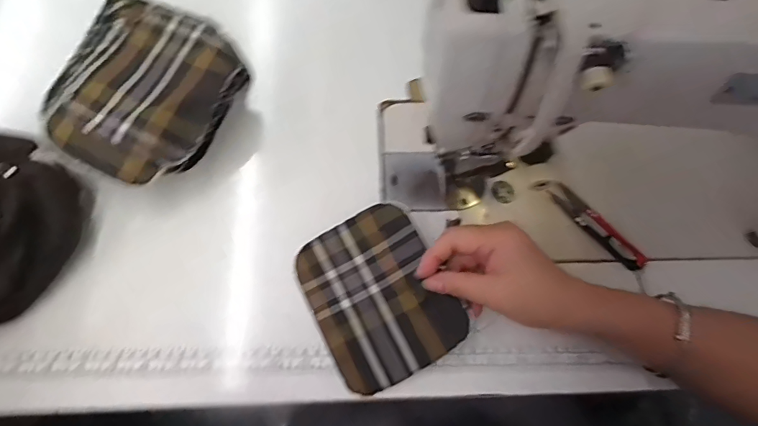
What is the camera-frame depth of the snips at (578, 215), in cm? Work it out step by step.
Edges: (550, 189), (641, 269)
Real size across the line of sight ≈ 11.6 cm
Size in pixels = √((641 − 550)² + (269 − 189)²) = 121 px
Focal length ≈ 460 px
Distance = focal length × real size / size in pixels = 460 × 11.6 / 121 = 44.1 cm
